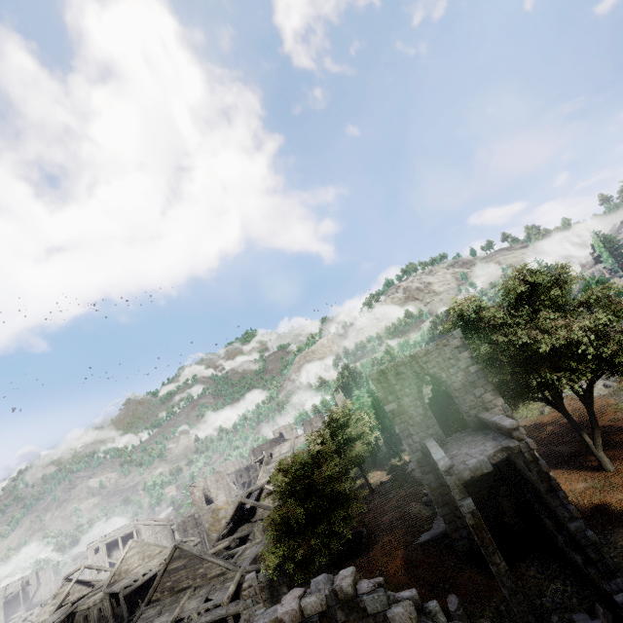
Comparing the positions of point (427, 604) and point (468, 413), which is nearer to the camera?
point (427, 604)

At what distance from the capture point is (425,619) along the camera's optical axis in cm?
754

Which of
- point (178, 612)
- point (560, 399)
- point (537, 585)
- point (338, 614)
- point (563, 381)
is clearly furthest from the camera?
point (178, 612)

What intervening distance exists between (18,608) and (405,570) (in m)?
96.4

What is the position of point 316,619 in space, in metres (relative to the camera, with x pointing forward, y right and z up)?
(7.74, 0.13, -7.65)

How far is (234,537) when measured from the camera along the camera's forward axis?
31016 millimetres

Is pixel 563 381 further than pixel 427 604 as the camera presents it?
Yes

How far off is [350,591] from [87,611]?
4325 cm

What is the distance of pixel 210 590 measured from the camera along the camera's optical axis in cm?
2128

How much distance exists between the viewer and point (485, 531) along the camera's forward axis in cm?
1198

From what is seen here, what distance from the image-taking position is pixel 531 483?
1374 centimetres

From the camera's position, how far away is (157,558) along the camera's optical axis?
38562 millimetres

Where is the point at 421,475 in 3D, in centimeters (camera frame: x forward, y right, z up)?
(1733, 615, -912)

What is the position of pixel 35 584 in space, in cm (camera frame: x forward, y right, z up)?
(6869, -6085, -6021)

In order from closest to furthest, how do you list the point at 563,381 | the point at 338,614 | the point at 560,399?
1. the point at 338,614
2. the point at 563,381
3. the point at 560,399

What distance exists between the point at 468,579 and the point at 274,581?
9.99 m

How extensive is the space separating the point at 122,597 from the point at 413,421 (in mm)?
36736

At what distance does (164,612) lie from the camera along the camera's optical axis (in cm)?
2147

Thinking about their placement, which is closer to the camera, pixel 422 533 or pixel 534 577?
pixel 534 577

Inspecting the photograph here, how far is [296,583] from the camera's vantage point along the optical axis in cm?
1628

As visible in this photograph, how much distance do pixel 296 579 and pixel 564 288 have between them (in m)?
21.3

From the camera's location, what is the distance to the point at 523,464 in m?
13.1

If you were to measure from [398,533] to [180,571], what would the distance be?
16.3 metres
